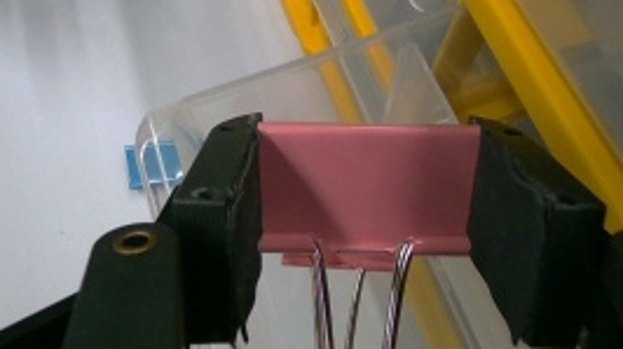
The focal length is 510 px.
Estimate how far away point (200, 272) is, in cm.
7.1
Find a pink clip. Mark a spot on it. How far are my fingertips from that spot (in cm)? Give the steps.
Where the fingertips would meet: pixel (354, 146), depth ≈ 11.2 cm
Pink clip: pixel (366, 183), depth ≈ 9.3 cm
Forward = object depth − fingertip depth = 9.3 − 11.2 = -1.9 cm
Right of the fingertips ≈ 0.1 cm
Down from the fingertips ≈ 0.6 cm
Straight-line distance = √(forward² + right² + down²) = √((-1.9)² + 0.1² + 0.6²) = 2.0 cm
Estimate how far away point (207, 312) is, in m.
0.07
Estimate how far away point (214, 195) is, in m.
0.07
